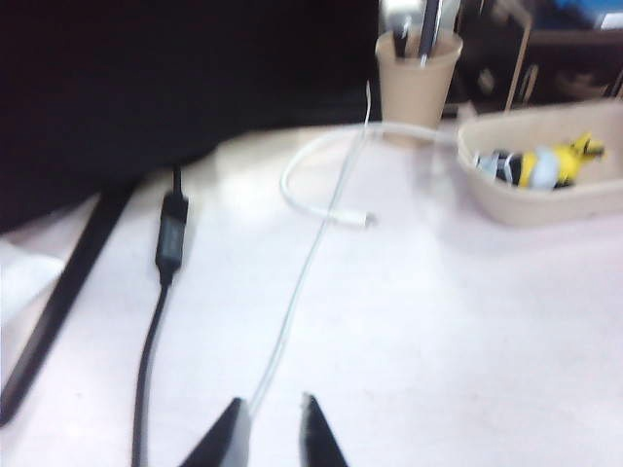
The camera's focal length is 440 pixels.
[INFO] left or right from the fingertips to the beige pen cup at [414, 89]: right
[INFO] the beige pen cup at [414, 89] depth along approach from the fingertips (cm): 33.7
